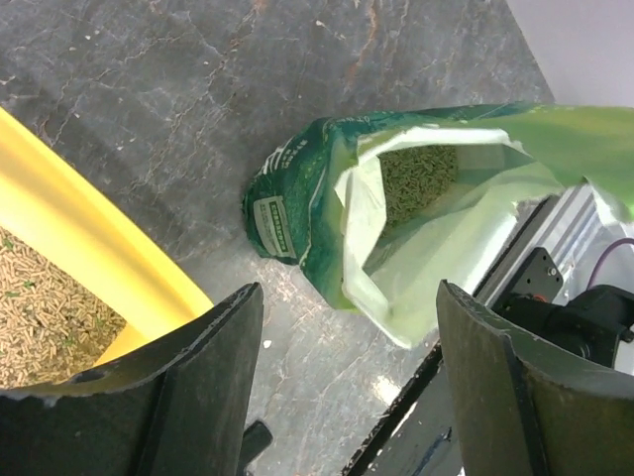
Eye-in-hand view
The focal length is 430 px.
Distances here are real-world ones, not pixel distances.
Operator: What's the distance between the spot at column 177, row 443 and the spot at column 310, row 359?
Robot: Approx. 32.5cm
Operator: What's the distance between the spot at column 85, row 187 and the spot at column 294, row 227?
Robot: Approx. 11.7cm
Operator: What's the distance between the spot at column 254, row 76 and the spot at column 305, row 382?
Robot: Approx. 27.2cm
